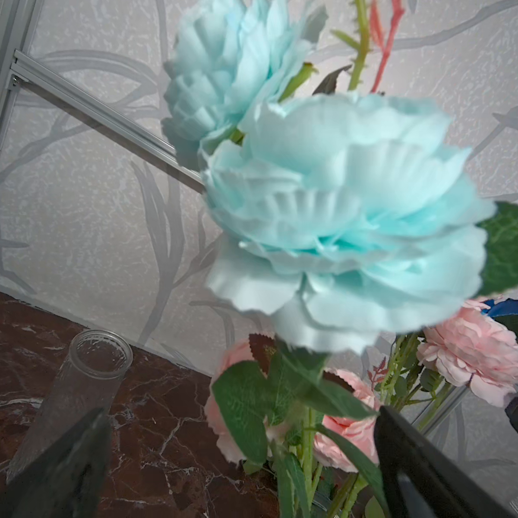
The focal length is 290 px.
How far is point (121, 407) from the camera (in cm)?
51.3
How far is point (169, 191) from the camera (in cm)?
58.7
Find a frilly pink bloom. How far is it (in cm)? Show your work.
Pixel: (471, 348)
Opposite edges: (453, 384), (496, 322)
Size in the image = √((496 − 453)² + (384 − 322)²) = 75 px
Real size ≈ 5.8 cm
Distance = focal length × real size ÷ size in the image = 290 × 5.8 ÷ 75 = 22.4 cm
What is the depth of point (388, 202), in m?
0.061
